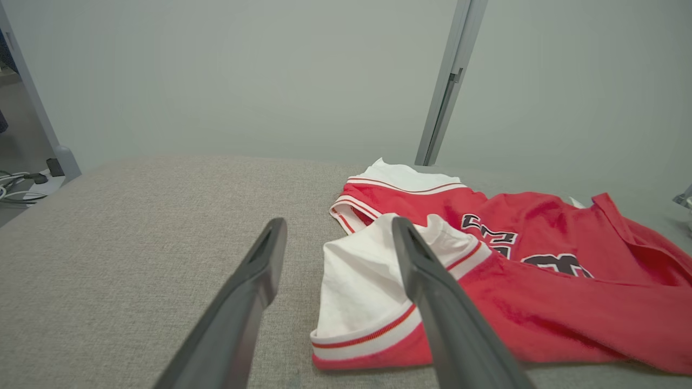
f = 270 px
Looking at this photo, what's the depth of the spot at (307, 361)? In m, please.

Roughly 0.168 m

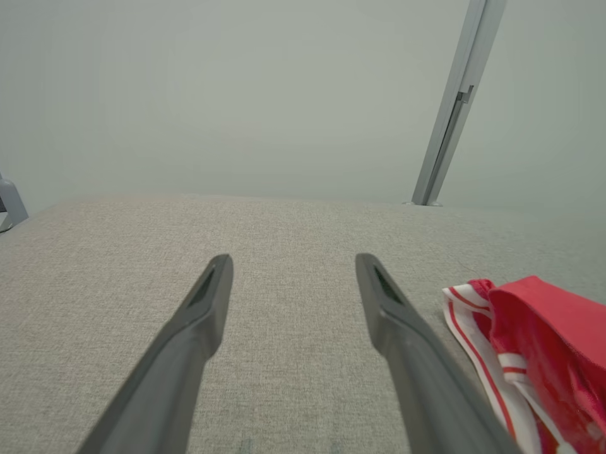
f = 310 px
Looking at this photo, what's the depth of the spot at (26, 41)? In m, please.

Roughly 0.568 m

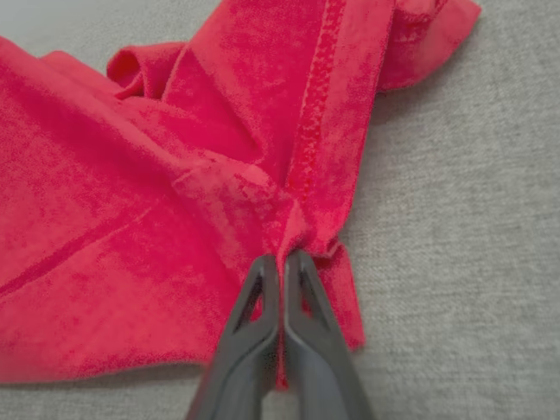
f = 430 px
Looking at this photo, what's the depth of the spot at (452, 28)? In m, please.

Roughly 0.125 m

